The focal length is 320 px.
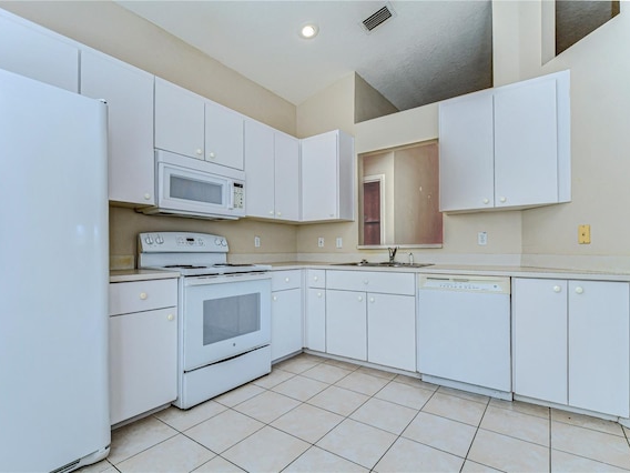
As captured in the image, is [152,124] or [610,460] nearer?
[610,460]

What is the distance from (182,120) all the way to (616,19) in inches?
111

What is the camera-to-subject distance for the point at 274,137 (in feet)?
10.5

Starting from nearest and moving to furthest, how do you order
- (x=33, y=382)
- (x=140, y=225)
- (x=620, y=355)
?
(x=33, y=382), (x=620, y=355), (x=140, y=225)

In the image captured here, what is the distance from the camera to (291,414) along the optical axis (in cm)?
202

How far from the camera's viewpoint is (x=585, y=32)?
306 centimetres

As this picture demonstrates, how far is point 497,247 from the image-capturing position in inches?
105

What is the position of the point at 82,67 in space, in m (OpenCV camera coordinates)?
(-1.35, -0.99, 1.94)

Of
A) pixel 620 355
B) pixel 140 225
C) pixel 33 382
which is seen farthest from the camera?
pixel 140 225

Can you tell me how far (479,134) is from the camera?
2.51m

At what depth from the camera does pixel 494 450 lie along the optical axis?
163cm

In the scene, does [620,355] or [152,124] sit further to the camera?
[152,124]

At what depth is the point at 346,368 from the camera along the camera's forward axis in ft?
9.19

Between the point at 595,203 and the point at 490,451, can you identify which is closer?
the point at 490,451

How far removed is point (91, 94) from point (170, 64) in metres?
0.98

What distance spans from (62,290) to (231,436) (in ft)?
3.73

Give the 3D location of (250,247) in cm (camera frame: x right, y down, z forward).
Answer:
(-67, 11, 338)

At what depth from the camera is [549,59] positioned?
7.97 feet

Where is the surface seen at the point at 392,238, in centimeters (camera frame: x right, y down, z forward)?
(79, 2, 329)

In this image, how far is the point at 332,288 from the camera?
9.61ft

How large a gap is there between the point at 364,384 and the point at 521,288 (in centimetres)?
131

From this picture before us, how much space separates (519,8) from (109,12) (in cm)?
312

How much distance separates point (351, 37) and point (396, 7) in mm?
479
